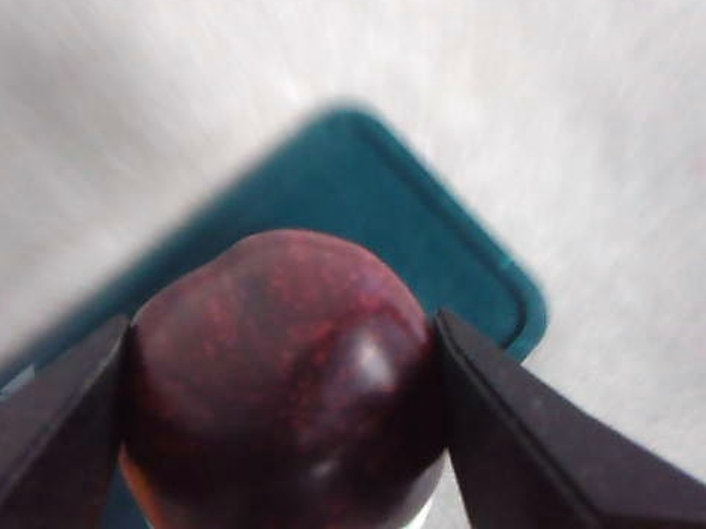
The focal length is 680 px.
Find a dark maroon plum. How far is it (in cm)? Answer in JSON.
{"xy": [282, 409], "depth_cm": 9.2}
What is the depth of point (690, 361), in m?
0.36
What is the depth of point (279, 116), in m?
0.38
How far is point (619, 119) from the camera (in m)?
0.41
